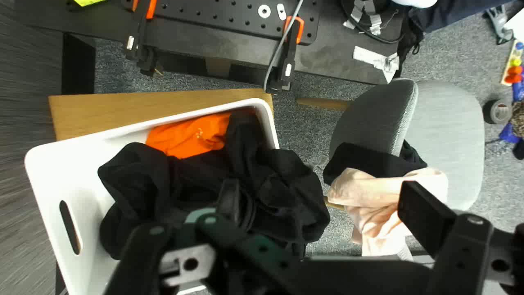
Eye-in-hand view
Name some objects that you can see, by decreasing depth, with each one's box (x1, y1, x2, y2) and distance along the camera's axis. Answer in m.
tape roll: [483, 100, 512, 124]; 1.461 m
gray chair: [330, 79, 484, 210]; 0.922 m
orange cloth: [145, 113, 230, 159]; 0.590 m
light pink cloth: [327, 168, 448, 256]; 0.546 m
white plastic bin: [25, 98, 279, 295]; 0.536 m

